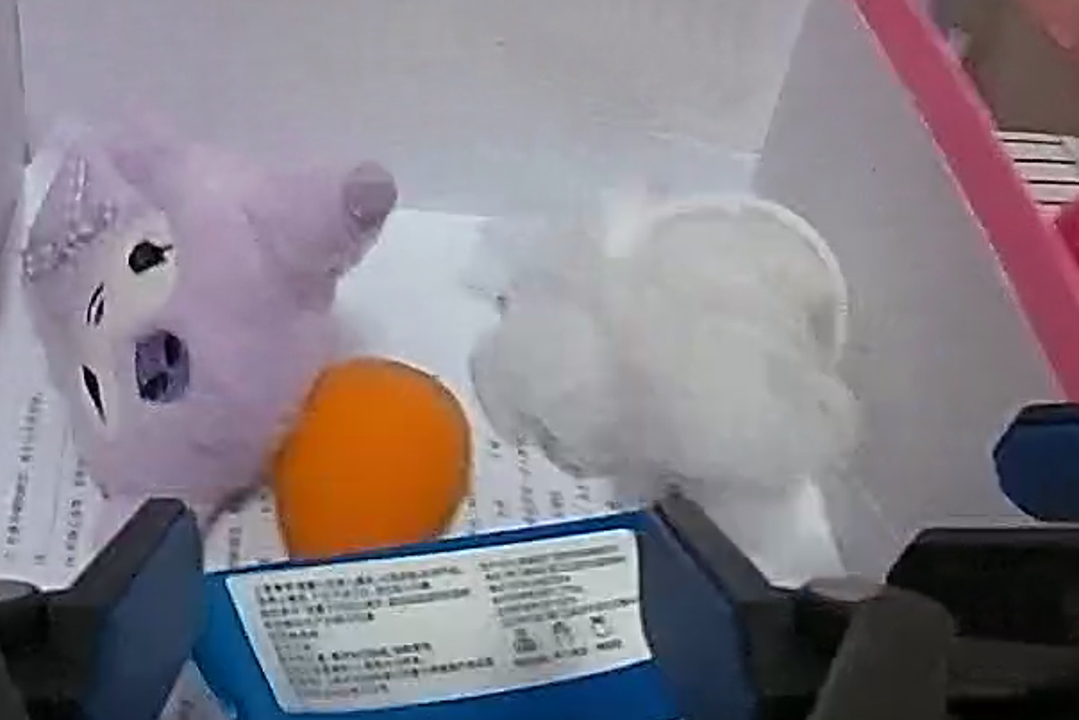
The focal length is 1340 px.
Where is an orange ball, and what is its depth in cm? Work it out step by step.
Pixel: (374, 465)
Edges: (274, 465), (468, 441)
Size in the image = √((468 - 274)² + (465 - 441)²) = 195 px
Real size ≈ 4.0 cm
Distance = focal length · real size / size in the image = 1340 · 4.0 / 195 = 27.5 cm
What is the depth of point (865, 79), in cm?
28.9
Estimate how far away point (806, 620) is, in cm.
10.9
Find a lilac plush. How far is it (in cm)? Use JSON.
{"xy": [175, 270], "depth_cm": 25.6}
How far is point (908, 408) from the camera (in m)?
0.261
